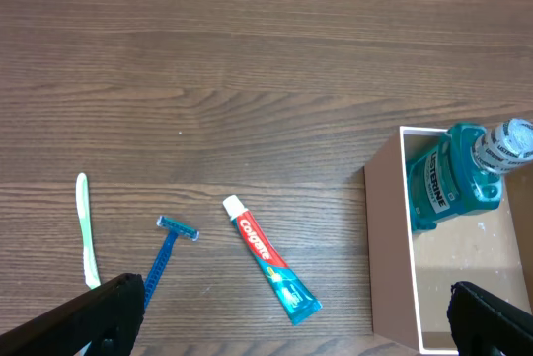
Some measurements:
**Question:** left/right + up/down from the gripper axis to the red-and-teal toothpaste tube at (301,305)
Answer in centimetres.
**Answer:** The gripper should go 0.7cm right and 17.9cm down.

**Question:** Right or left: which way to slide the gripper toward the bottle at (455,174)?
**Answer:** Looks like right.

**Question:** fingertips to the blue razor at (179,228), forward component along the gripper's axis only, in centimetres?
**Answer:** Approximately 19.4cm.

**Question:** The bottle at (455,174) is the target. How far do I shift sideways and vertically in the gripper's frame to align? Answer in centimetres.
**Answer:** Shift 12.8cm right and 3.7cm down.

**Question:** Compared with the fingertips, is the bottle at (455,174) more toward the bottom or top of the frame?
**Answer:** The bottle at (455,174) is closer to the top edge than the fingertips.

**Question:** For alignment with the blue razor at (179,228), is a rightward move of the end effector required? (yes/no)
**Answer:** no

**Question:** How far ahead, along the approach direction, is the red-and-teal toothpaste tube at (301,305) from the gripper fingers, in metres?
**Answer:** That'd be 0.159m.

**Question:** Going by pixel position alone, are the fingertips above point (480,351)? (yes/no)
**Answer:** Yes.

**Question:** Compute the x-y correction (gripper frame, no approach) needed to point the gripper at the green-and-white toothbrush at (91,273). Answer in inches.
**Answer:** Go 7.7in left and 5.7in down.

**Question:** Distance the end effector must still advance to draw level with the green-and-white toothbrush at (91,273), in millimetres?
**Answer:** Approx. 164mm.

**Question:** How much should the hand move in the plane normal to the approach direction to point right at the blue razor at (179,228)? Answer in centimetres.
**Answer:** Shift 11.6cm left and 11.3cm down.

